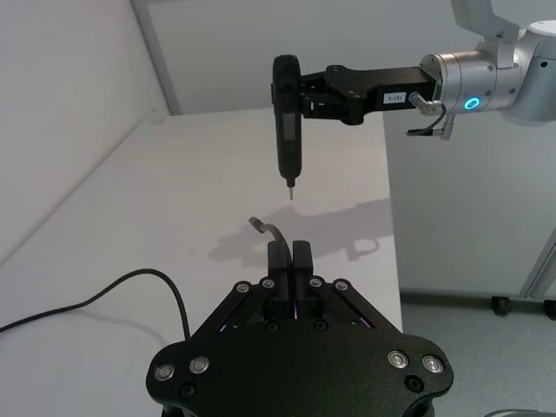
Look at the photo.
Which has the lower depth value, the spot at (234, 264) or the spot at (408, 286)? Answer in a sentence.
Depth-wise, of the spot at (234, 264) and the spot at (408, 286), the nearer is the spot at (234, 264).

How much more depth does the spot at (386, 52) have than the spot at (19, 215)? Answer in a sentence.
Relative to the spot at (19, 215), the spot at (386, 52) is further back by 19 cm.

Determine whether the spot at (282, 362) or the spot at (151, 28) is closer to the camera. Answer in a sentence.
The spot at (282, 362) and the spot at (151, 28) differ in depth, and the closer of them is the spot at (282, 362).

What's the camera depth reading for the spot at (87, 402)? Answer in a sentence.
Along the camera's viewing axis, the spot at (87, 402) is 30 cm out.

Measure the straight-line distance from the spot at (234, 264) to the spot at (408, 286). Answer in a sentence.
The 3D distance between the spot at (234, 264) and the spot at (408, 286) comes to 92 cm.

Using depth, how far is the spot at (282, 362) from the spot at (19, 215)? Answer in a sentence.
In the real scene, the spot at (282, 362) and the spot at (19, 215) are separated by 54 cm, point to point.

